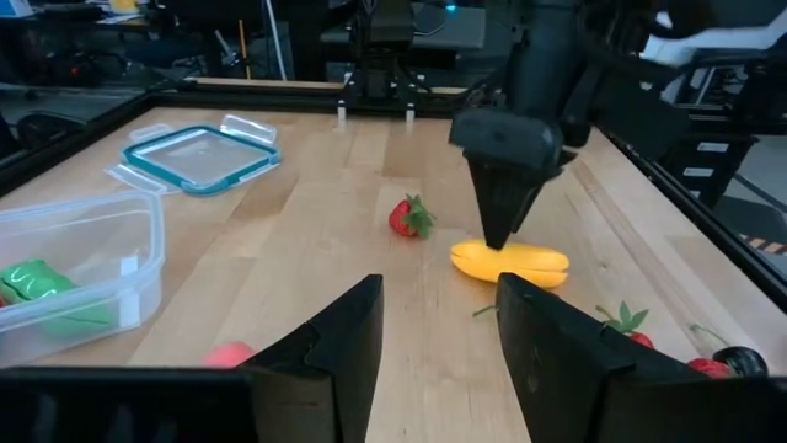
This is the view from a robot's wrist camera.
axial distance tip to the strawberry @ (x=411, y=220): 24.1 cm
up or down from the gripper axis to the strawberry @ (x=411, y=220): down
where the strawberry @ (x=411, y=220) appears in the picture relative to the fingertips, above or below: above
